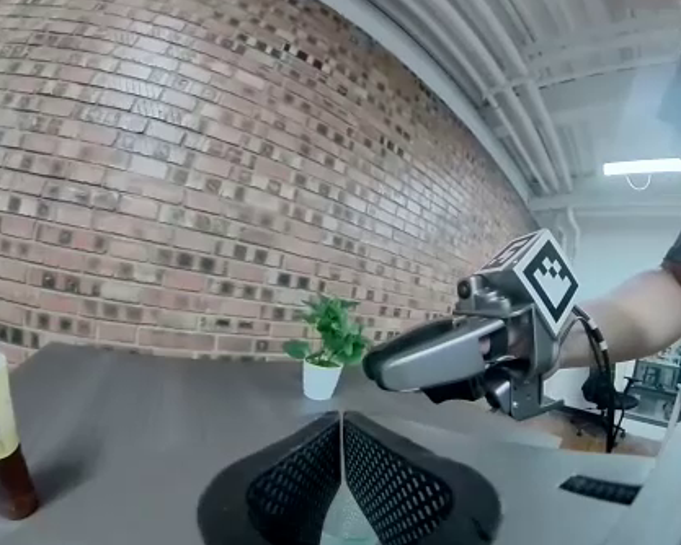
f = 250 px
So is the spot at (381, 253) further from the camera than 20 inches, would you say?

Yes

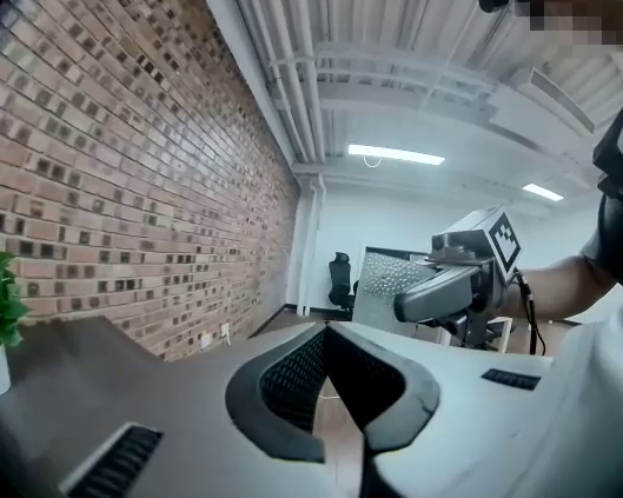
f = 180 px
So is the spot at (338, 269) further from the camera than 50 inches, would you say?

Yes

